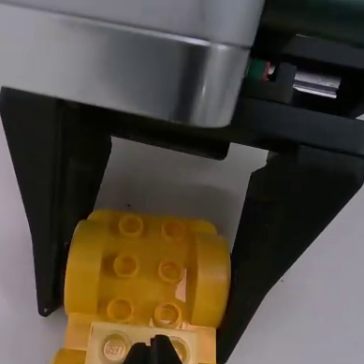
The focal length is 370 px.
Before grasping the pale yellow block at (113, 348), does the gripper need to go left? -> Yes.
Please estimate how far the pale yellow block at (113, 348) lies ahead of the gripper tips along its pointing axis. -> Roughly 0.7 cm.
